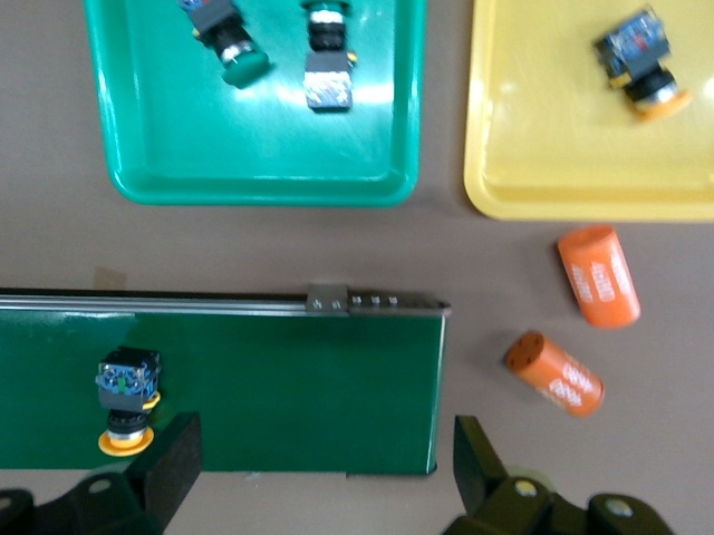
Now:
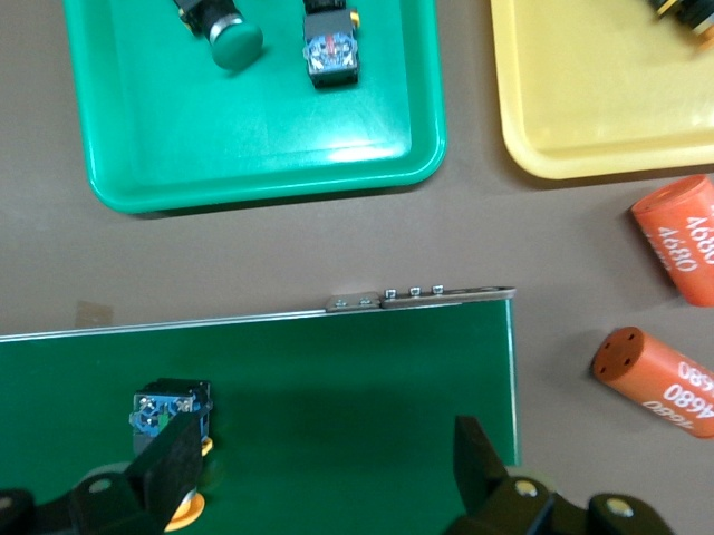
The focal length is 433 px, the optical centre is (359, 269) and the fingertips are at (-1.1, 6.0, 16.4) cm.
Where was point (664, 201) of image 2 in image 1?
[579, 244]
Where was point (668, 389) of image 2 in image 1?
[553, 382]
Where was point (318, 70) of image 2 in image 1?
[316, 104]
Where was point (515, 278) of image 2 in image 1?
[458, 284]
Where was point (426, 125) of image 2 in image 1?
[403, 162]
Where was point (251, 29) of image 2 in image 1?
[260, 58]
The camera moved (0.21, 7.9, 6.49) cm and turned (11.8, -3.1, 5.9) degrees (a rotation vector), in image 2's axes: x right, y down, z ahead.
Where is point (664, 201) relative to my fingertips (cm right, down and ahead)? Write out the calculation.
In image 1: (579, 244)
Lens distortion: small
Without the rotation = (579, 244) rotated by (-11.8, 3.1, -5.9) degrees = (611, 309)
Shift in y = 309 - 201 = 108 px
Pixels from centre = 309 - 269 = 40 px
Depth = (focal length * move down - pixels from centre * move ahead) / shift = (433 * 7.9 - 40 * 6.49) / 108 = (3420.7 - 259.6) / 108 = 3161.1 / 108 = 29.3 cm
Right of the camera ~ 20.9 cm
Down from the camera ~ -4.7 cm
Offset = (right, down, depth) - fingertips = (20.9, -4.7, 29.3) - (-1.1, 6.0, 16.4) = (22.0, -10.7, 12.9) cm
Is that point where the fingertips would close? no
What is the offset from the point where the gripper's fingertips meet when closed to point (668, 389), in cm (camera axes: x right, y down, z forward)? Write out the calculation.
In image 1: (553, 382)
Lens distortion: small
Without the rotation = (553, 382) rotated by (-11.8, 3.1, -5.9) degrees = (615, 464)
Shift in y = 464 - 389 = 75 px
Pixels from centre = 464 - 269 = 195 px
Depth = (focal length * move down - pixels from centre * move ahead) / shift = (433 * 7.9 - 195 * 6.49) / 75 = (3420.7 - 1265.55) / 75 = 2155.15 / 75 = 28.7 cm
Right of the camera ~ 20.7 cm
Down from the camera ~ 8.1 cm
Offset = (right, down, depth) - fingertips = (20.7, 8.1, 28.7) - (-1.1, 6.0, 16.4) = (21.8, 2.1, 12.3) cm
Is that point where the fingertips would close? no
